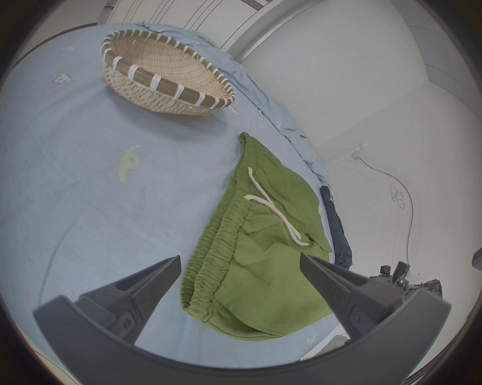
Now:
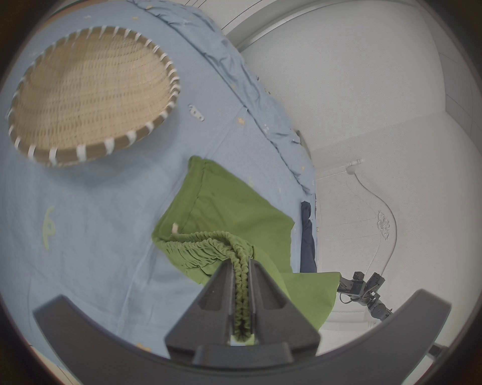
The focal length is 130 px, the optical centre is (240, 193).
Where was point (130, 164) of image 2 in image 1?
[205, 131]
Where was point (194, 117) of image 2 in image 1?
[232, 112]
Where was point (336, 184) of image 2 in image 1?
[345, 171]
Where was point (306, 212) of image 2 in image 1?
[326, 194]
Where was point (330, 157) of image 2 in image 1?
[334, 149]
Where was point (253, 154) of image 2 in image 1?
[276, 142]
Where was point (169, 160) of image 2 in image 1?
[228, 134]
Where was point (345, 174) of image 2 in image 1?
[352, 160]
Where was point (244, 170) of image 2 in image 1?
[274, 152]
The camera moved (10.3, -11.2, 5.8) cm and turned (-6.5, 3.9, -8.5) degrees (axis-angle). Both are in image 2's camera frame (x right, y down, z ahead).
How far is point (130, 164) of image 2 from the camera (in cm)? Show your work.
In image 1: (205, 131)
Lens distortion: too large to triangulate
Depth ≈ 15.7 cm
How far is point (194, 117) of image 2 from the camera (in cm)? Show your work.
In image 1: (232, 112)
Lens distortion: too large to triangulate
Depth ≈ 27.2 cm
